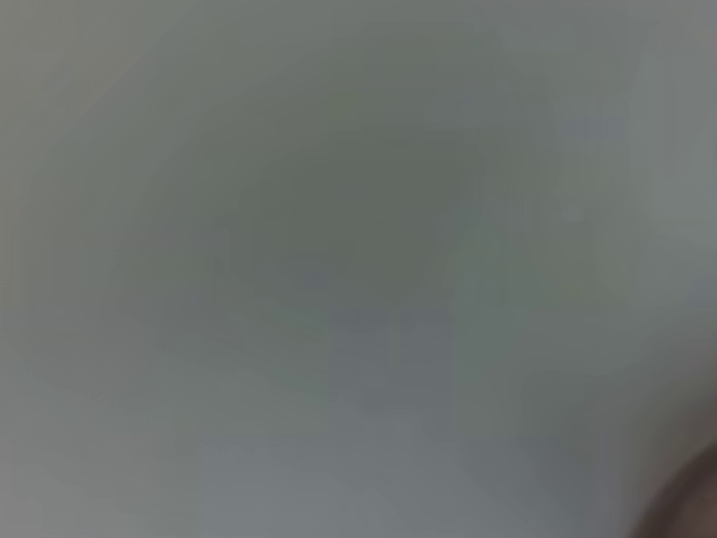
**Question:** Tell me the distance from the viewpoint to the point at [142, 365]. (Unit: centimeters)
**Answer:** 15.6

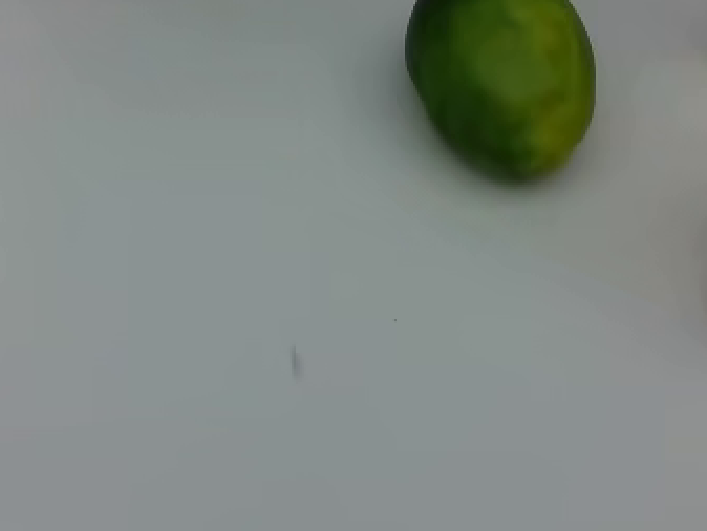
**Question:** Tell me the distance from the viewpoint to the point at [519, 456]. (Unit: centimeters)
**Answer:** 41.0

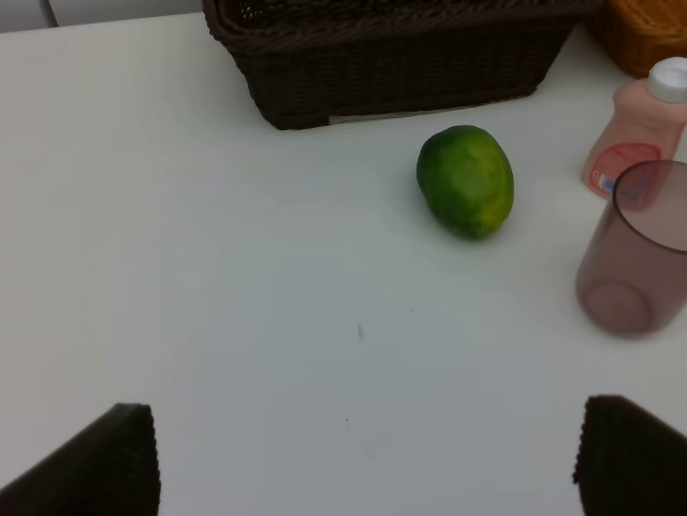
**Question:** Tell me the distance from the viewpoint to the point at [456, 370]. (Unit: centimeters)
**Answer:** 40.7

